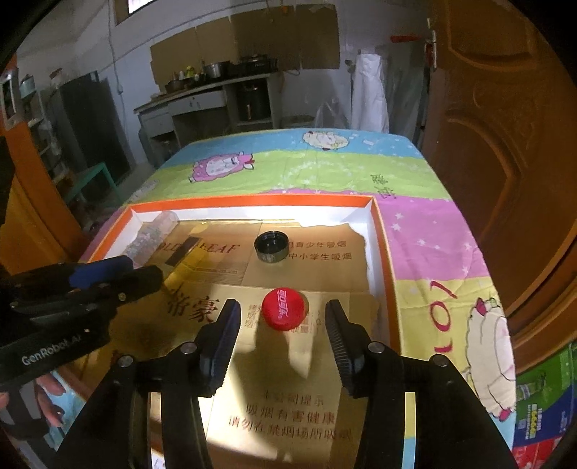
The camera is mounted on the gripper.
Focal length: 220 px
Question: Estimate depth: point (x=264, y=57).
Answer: 112.5 centimeters

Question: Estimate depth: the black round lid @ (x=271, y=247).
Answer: 19.2 centimeters

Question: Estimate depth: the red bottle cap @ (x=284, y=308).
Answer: 14.5 centimeters

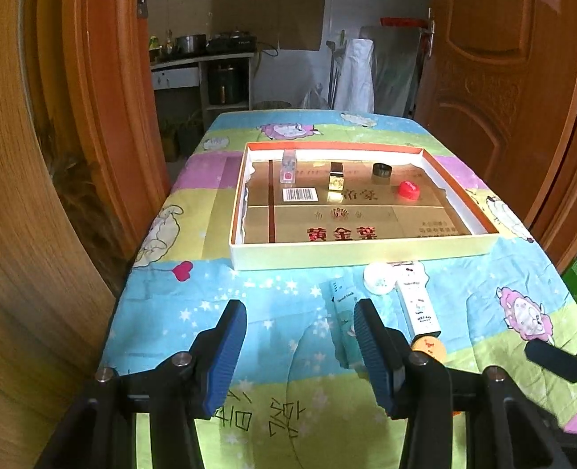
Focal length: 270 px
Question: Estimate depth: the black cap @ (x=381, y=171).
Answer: 38.3 centimeters

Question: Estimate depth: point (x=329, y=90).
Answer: 194.2 centimeters

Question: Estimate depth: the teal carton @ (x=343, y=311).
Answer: 21.6 centimeters

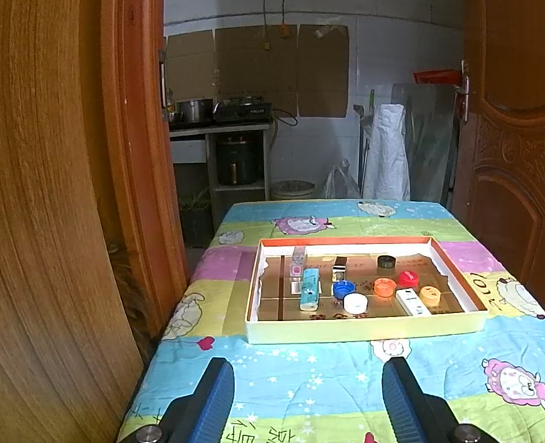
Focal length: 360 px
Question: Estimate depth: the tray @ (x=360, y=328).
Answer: 38.0 centimeters

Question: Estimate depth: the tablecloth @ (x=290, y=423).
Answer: 28.5 centimeters

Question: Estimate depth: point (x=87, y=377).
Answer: 26.2 centimeters

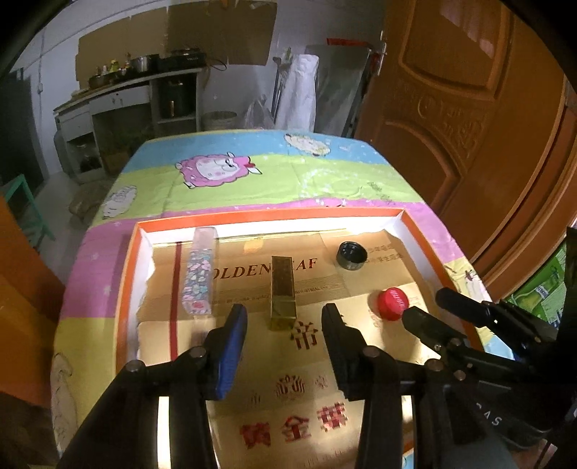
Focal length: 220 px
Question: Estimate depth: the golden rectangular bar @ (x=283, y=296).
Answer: 15.9 centimeters

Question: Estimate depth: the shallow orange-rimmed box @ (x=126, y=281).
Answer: 14.1 centimeters

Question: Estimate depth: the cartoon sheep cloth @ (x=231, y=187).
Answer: 28.0 centimeters

